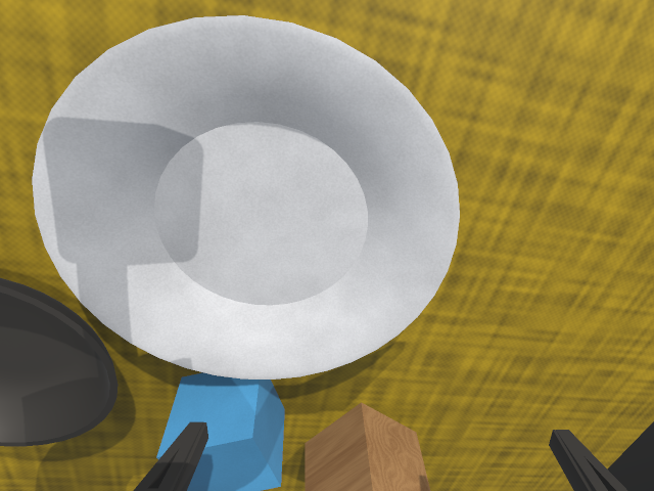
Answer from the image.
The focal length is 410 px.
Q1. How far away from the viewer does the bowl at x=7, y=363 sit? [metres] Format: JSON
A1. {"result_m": 0.188}

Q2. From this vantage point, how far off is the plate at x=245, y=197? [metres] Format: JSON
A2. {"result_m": 0.150}

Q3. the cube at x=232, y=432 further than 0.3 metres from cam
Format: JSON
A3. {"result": false}

